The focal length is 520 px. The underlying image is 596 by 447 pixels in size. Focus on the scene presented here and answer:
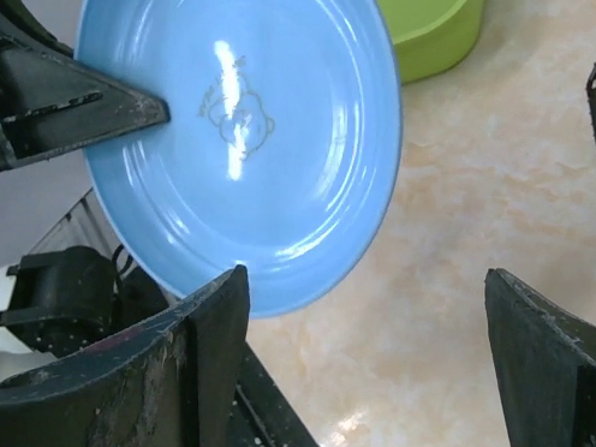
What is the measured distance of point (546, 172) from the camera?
41.1cm

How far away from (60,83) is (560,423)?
0.287 m

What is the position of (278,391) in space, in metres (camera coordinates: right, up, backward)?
(-0.015, -0.149, -0.475)

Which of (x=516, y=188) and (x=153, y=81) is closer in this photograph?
(x=153, y=81)

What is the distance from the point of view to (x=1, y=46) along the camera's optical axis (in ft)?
0.941

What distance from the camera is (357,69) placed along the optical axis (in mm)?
215

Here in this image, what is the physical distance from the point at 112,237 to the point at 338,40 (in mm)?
557

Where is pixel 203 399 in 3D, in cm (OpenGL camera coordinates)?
(-1.9, -3.6, -11.3)

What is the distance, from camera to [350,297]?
0.468 m

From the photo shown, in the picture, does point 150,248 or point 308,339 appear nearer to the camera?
point 150,248

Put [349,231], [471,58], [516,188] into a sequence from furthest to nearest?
1. [471,58]
2. [516,188]
3. [349,231]

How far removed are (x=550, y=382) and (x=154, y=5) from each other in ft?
0.877

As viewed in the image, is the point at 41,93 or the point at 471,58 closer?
the point at 41,93

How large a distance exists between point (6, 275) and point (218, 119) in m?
0.306

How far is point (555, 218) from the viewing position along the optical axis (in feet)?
1.279

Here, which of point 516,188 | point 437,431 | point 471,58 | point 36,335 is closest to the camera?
point 437,431

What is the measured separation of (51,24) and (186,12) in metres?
0.472

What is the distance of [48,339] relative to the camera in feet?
1.560

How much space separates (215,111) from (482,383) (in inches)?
10.47

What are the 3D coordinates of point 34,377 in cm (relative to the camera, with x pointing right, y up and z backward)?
(-3.8, -2.3, -8.4)

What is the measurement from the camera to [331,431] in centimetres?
42.2

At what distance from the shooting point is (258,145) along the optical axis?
0.867 feet

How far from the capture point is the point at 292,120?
249 mm
